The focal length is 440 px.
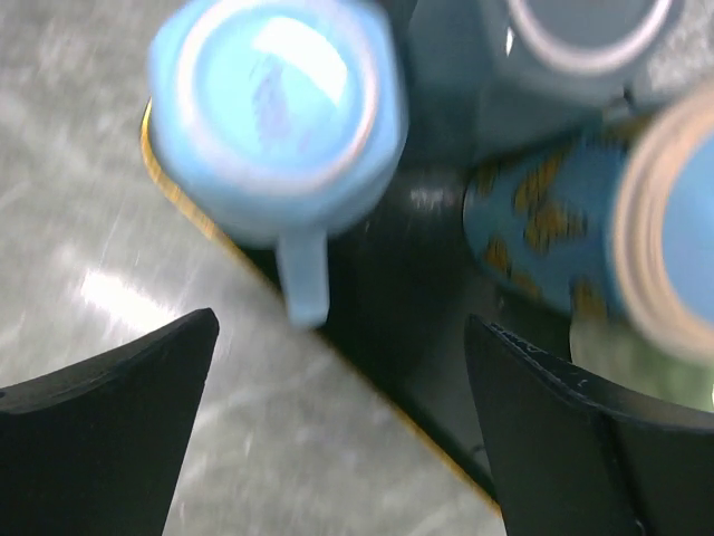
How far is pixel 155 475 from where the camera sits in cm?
10.8

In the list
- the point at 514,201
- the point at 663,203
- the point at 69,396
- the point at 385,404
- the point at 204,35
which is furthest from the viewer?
the point at 385,404

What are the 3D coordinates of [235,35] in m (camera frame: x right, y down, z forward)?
(-0.027, -0.054, 0.099)

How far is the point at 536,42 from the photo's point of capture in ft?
0.36

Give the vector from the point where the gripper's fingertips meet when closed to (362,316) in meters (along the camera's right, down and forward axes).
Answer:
(0.009, 0.006, 0.082)

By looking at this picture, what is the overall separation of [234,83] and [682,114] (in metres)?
0.12

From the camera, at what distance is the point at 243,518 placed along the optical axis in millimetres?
242

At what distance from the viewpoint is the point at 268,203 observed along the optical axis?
10.9cm

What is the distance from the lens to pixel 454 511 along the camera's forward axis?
0.26 meters

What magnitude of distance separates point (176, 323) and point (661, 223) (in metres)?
0.14

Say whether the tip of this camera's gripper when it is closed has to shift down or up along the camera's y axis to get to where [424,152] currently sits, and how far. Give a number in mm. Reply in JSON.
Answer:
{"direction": "up", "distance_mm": 65}

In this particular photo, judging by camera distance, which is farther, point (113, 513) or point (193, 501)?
point (193, 501)

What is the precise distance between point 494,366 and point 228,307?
0.485 feet

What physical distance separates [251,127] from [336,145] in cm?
2.0

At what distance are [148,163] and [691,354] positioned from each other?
0.23 m

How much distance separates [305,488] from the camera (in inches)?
9.63

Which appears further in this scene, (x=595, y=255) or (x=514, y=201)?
(x=514, y=201)

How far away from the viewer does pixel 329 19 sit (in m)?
0.10

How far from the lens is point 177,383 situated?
0.12 m

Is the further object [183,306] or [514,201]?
[183,306]

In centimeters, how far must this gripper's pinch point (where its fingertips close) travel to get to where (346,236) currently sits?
8.3

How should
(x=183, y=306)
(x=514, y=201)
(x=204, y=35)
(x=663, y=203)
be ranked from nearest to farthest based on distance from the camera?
(x=204, y=35)
(x=663, y=203)
(x=514, y=201)
(x=183, y=306)

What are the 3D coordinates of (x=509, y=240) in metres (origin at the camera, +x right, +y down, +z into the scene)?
(0.064, -0.013, 0.183)

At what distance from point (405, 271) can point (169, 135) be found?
149 mm

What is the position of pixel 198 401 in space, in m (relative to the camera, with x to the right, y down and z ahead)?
(-0.049, 0.041, 0.136)

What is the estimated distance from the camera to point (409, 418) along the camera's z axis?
238 mm

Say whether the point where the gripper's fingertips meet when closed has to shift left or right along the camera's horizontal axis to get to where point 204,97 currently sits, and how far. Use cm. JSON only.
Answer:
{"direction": "left", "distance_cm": 2.9}
